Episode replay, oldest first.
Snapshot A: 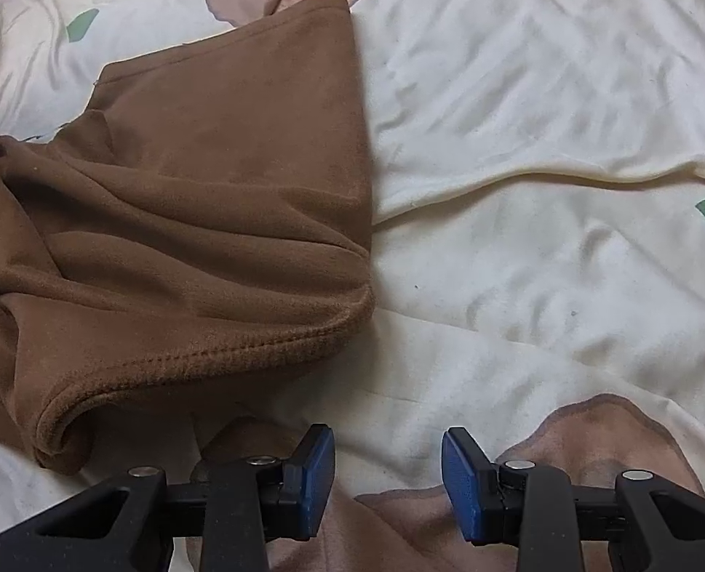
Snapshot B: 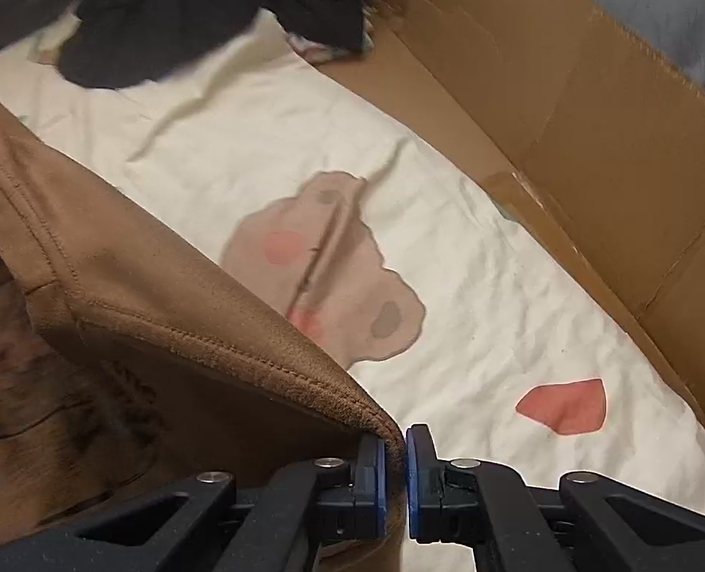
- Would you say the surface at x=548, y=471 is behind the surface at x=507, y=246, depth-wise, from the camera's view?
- no
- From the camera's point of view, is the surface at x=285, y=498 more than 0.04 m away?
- yes
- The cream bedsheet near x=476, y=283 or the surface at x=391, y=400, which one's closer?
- the surface at x=391, y=400
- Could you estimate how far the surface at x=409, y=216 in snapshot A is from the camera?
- about 0.230 m
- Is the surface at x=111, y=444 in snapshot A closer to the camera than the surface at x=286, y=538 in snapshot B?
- no
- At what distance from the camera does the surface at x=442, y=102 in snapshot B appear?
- about 0.633 m
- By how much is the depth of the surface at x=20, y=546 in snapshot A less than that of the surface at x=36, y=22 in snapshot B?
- 0.581 m
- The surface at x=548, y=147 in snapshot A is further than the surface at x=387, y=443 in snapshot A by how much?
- about 0.052 m
